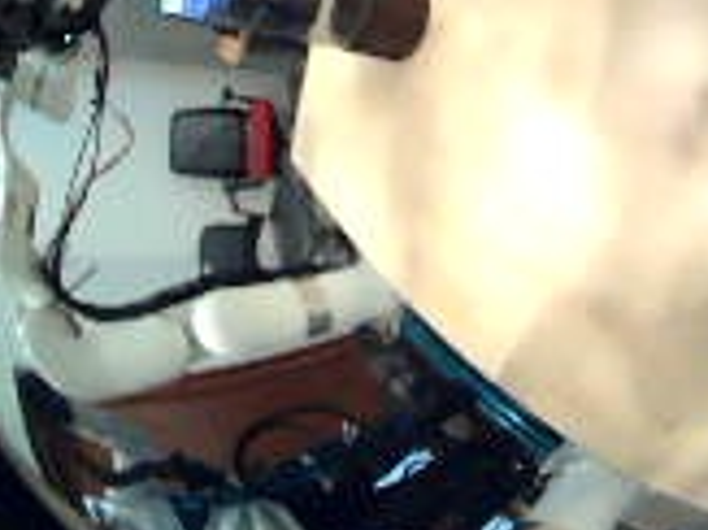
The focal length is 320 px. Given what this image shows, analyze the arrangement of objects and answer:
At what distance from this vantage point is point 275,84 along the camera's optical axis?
97.08 inches

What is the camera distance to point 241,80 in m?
2.344

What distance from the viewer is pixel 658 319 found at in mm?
200

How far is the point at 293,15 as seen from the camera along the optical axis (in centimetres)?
27.3

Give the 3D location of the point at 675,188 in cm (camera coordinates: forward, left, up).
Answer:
(15.7, -22.2, 3.0)

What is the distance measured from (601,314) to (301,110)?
0.705 m

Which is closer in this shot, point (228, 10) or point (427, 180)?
point (228, 10)

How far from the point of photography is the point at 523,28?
0.216m

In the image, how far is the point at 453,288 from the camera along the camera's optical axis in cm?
39.9

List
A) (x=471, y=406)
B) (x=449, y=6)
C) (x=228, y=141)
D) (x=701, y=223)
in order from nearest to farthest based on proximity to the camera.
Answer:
(x=701, y=223) < (x=449, y=6) < (x=471, y=406) < (x=228, y=141)

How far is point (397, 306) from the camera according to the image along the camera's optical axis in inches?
23.53

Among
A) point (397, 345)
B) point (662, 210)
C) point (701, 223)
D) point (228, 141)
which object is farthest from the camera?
point (228, 141)

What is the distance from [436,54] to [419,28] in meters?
0.044

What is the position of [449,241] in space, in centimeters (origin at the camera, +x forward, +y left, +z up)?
(38.3, -10.9, 2.4)

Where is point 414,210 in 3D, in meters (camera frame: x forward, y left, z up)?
(0.426, -0.077, 0.068)

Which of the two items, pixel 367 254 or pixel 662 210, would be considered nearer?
pixel 662 210

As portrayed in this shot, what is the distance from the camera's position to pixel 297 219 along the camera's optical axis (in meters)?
1.547

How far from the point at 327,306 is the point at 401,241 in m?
0.169

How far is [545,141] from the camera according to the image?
239 millimetres

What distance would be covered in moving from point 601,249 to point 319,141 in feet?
1.856

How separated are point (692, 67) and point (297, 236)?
1.536m

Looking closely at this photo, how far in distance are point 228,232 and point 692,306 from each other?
6.136 ft

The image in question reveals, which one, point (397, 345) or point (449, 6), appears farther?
point (397, 345)
